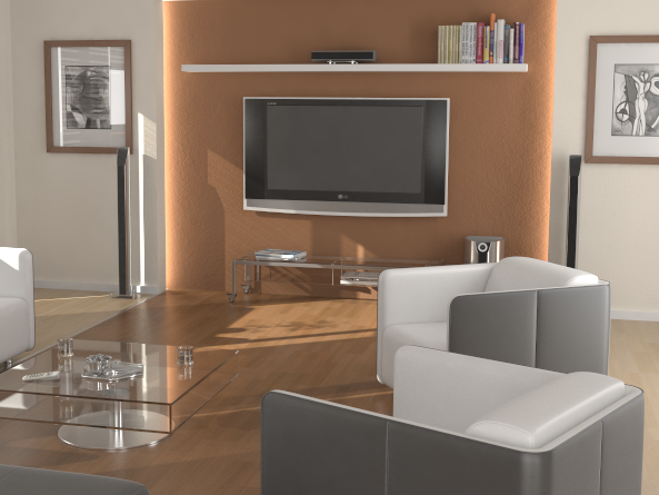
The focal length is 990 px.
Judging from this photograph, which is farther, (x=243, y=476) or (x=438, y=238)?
(x=438, y=238)

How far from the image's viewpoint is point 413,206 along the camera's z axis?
7.46 metres

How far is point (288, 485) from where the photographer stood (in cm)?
294

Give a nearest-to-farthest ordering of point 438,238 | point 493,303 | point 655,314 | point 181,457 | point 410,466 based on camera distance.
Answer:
1. point 410,466
2. point 181,457
3. point 493,303
4. point 655,314
5. point 438,238

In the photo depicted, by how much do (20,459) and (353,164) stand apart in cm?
395

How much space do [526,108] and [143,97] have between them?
115 inches

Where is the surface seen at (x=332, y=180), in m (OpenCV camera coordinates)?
(0.02, -0.51, 7.55)

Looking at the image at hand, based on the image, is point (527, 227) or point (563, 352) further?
point (527, 227)

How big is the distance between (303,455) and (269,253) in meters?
4.66

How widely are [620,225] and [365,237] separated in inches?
74.7

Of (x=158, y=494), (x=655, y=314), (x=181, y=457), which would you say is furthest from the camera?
(x=655, y=314)

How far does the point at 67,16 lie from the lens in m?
7.66

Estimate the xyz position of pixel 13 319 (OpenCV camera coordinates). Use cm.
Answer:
(-178, 41, 554)

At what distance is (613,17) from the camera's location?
681 centimetres

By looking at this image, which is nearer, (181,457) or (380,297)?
(181,457)

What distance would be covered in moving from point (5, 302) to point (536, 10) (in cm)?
422

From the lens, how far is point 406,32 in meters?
7.37

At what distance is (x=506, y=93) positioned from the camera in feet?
23.9

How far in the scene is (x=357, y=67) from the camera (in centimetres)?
729

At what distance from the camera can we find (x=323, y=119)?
750 cm

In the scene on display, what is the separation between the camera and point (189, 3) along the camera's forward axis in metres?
7.70

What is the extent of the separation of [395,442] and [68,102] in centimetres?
579

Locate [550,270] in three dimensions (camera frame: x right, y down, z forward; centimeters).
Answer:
(109, 11, 490)
